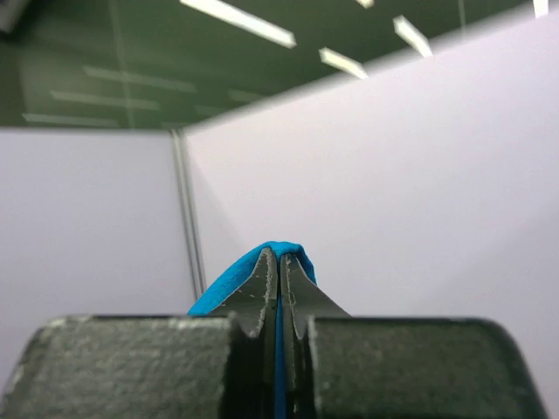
As the crow flies, the surface at (482, 207) to the surface at (108, 65) is 2.83 meters.
As the crow flies, the surface at (352, 152) to the surface at (25, 120) is 2.74 meters.
As the crow flies, the surface at (279, 228) to the surface at (58, 95) is 2.55 meters.
Comparing the surface at (352, 152) and the surface at (58, 95), the smaller distance from the camera belongs to the surface at (352, 152).
In camera coordinates, the surface at (108, 65) has a depth of 2.56 meters.
The camera is separated from the surface at (151, 43) by 2.63 meters.
The distance from the camera to the surface at (482, 207) is 0.52 meters.
Of the surface at (279, 228) and the surface at (25, 120), the shallower in depth is the surface at (279, 228).
